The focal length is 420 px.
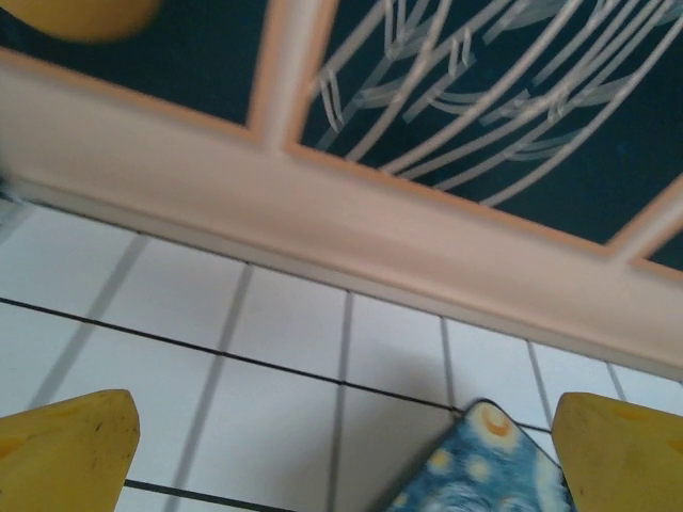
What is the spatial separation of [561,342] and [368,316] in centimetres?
22.5

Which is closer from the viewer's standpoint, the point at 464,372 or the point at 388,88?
the point at 388,88

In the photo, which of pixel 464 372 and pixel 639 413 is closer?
pixel 639 413

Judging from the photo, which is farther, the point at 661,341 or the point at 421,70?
the point at 661,341

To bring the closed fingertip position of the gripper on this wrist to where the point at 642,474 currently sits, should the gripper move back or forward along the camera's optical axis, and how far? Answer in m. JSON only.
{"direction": "back", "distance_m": 0.025}

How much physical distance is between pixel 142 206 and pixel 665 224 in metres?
0.487

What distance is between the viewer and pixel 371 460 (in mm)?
310

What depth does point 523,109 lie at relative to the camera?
321 millimetres

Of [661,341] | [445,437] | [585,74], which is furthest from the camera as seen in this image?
[661,341]

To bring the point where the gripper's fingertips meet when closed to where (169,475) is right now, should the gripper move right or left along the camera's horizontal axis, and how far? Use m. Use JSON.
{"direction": "left", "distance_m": 0.109}

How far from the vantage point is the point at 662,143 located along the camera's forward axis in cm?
33.0

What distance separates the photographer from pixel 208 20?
296 millimetres

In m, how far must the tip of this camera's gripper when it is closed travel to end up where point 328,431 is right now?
0.241

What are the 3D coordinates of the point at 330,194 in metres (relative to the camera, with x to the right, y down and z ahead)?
(-0.008, -0.058, 0.386)

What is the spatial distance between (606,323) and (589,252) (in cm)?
11.3

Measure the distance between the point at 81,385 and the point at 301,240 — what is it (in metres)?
0.221

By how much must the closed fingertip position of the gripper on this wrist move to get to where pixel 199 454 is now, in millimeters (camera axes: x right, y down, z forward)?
(-94, 96, 184)

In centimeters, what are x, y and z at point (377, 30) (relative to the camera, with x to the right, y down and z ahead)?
(2.6, -15.9, 29.2)

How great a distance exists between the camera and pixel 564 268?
422mm

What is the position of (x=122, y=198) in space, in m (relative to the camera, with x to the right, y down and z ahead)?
(-0.208, -0.057, 0.402)

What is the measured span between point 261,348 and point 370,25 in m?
0.256

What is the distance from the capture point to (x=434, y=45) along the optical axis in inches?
11.64

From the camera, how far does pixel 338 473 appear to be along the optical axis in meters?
0.297

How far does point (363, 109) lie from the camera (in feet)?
1.086

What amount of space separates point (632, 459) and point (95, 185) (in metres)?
0.443

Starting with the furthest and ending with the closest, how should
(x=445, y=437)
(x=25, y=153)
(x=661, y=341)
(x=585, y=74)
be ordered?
(x=661, y=341), (x=25, y=153), (x=585, y=74), (x=445, y=437)

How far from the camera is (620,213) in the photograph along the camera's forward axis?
0.376m
